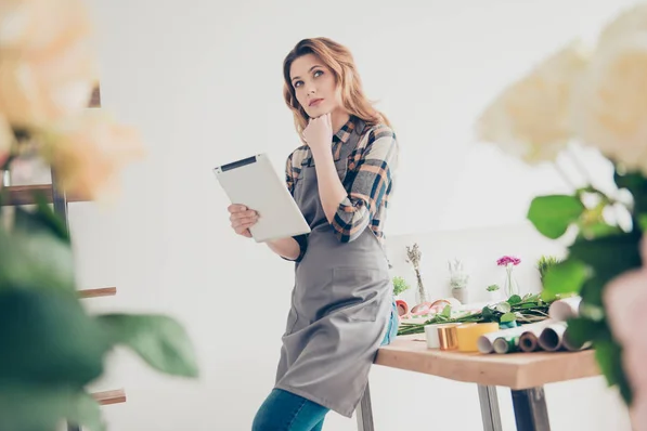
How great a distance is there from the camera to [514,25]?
330cm

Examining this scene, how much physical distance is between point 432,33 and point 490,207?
2.91ft

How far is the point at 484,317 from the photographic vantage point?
4.78ft

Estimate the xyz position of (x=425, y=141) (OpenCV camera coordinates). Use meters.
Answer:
(0.47, -0.35, 3.06)

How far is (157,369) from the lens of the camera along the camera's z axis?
0.88ft

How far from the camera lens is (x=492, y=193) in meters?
3.12

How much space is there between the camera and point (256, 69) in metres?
2.85

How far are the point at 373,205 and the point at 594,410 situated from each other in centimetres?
223

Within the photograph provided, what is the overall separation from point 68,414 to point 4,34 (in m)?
0.14

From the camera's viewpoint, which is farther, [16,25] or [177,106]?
[177,106]

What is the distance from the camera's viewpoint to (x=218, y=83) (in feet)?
9.16

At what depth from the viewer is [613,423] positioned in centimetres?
320

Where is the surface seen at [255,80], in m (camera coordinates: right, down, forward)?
(-0.30, -0.58, 2.84)

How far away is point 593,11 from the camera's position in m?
3.40

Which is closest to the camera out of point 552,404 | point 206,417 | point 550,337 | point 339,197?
point 550,337

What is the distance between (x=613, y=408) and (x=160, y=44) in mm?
2722

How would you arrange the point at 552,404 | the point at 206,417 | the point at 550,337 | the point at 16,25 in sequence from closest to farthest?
1. the point at 16,25
2. the point at 550,337
3. the point at 206,417
4. the point at 552,404

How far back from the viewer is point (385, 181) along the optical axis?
1590mm

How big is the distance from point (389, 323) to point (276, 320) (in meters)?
1.13

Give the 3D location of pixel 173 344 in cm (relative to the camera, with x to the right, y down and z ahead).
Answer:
(-6, 5, 28)

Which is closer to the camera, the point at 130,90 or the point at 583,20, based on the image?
the point at 130,90

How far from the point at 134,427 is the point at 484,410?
130 centimetres

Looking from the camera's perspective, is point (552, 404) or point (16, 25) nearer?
point (16, 25)
